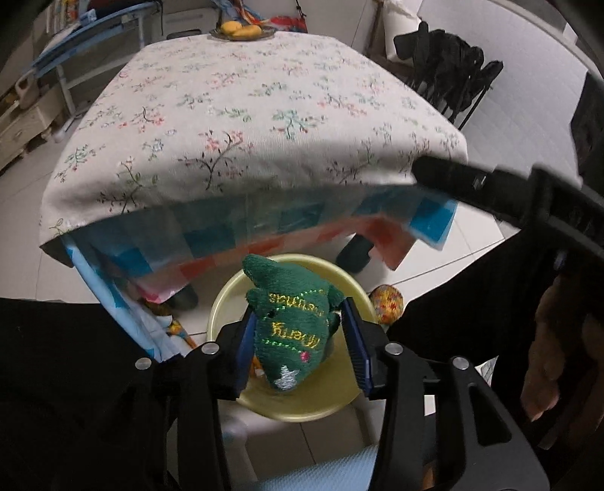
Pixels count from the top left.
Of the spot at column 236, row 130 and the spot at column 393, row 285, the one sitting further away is the spot at column 393, row 285.
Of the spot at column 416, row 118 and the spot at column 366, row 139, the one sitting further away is the spot at column 416, row 118.
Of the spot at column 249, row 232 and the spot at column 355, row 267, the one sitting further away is the spot at column 355, row 267.
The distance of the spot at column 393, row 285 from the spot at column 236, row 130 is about 0.58 m.
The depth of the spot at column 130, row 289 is 0.25 m.
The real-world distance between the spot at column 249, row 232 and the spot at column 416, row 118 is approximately 0.25 m.
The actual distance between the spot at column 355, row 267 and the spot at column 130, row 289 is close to 0.50 m.
